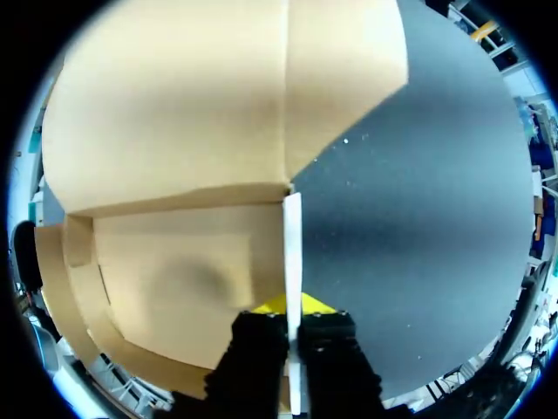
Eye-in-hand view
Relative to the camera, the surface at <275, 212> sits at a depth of 10.0 centimetres.
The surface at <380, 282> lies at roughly 10.8 centimetres from the camera.
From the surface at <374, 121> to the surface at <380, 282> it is 10.6 centimetres.
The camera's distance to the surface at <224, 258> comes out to 10.2 centimetres.
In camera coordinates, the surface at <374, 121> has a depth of 9.7 centimetres.
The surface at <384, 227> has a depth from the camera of 10.4 centimetres.
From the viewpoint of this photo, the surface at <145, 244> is 10.2 centimetres away.
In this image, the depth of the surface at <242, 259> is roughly 10.2 centimetres.
